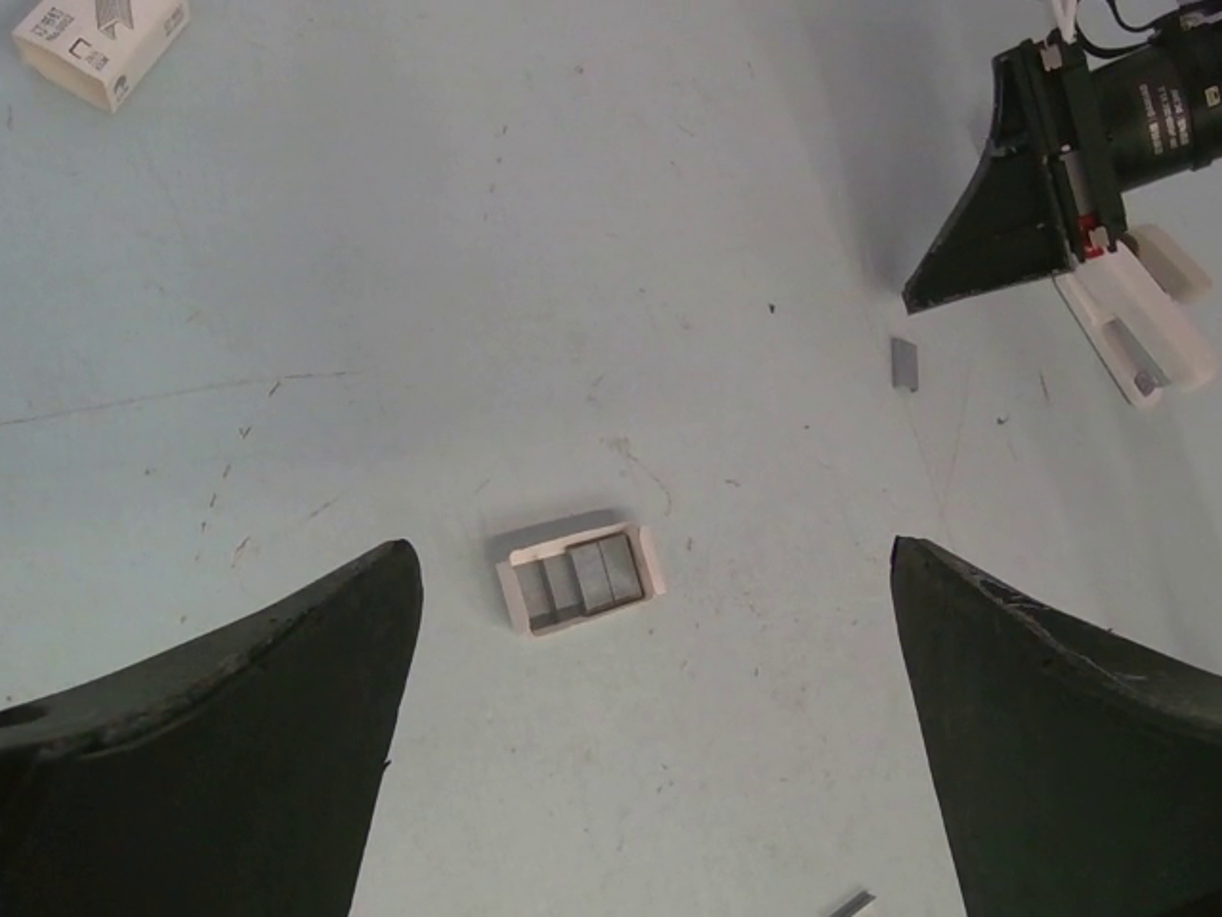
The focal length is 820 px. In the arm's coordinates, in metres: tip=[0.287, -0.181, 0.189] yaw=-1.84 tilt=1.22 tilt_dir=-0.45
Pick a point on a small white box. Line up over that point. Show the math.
Small white box: at (94, 42)
Spot straight below the gripper: (447, 641)
Gap right in the image ≈ -0.142 m
Gap up in the image ≈ 0.197 m
Image right, in the arm's axes = (cos(yaw), sin(yaw)) = (cos(-1.84), sin(-1.84)) = (-0.266, -0.964)
Image up, in the arm's axes = (-sin(yaw), cos(yaw)) = (0.964, -0.266)
Move = gap right · image right + gap up · image up = -0.142 · (-0.266, -0.964) + 0.197 · (0.964, -0.266) = (0.228, 0.084) m
Target = tip + move = (0.287, -0.181) + (0.228, 0.084) = (0.515, -0.097) m
Length of the move = √(0.228² + 0.084²) = 0.243 m
Lined up to begin with (within 0.02 m)? 0.243 ≥ 0.02, so no
